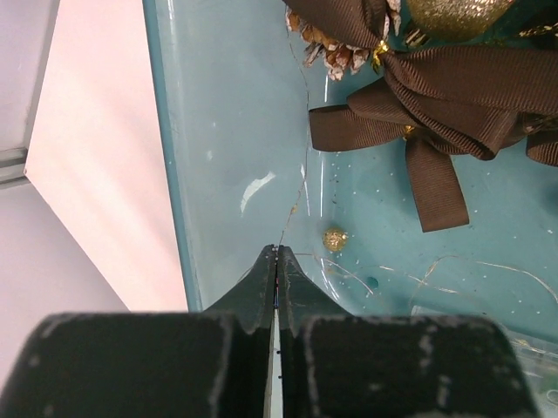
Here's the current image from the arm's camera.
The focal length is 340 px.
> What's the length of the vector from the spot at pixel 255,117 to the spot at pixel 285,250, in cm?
9.6 cm
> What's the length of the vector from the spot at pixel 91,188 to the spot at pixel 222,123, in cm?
17.8 cm
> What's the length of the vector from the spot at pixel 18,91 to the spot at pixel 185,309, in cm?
26.3 cm
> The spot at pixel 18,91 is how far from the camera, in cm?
32.4 cm
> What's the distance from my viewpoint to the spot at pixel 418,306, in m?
0.184 m
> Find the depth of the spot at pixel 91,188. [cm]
31.6 cm
